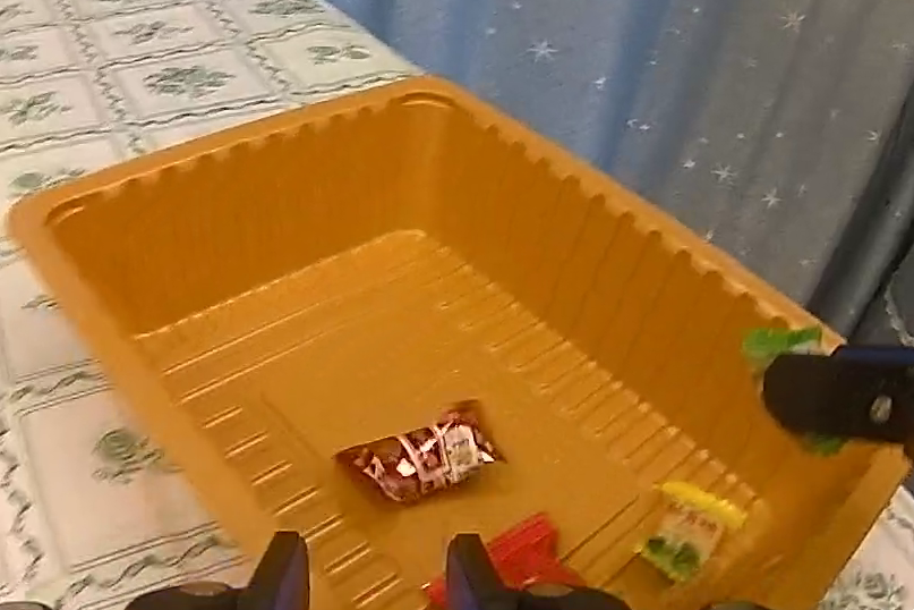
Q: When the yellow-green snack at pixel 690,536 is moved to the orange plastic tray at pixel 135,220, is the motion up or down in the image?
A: Up.
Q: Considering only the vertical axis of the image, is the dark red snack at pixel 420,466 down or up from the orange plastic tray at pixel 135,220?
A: Down.
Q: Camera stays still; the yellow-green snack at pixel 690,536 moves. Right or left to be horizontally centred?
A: Left.
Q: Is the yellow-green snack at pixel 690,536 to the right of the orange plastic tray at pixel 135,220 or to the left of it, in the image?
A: Right.
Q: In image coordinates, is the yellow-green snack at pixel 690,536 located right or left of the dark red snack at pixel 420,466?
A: Right.
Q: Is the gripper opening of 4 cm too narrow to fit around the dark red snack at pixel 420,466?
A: No.
